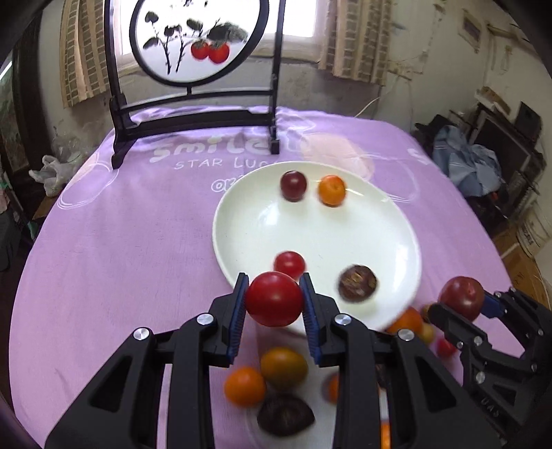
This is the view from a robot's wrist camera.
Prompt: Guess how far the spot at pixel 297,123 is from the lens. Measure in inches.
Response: 18.6 in

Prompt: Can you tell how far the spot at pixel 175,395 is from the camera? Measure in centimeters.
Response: 4.1 cm

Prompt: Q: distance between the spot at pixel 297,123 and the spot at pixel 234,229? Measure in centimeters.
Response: 35.7 cm

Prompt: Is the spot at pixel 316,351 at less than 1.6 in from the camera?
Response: no

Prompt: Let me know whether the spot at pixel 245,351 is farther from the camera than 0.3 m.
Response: no

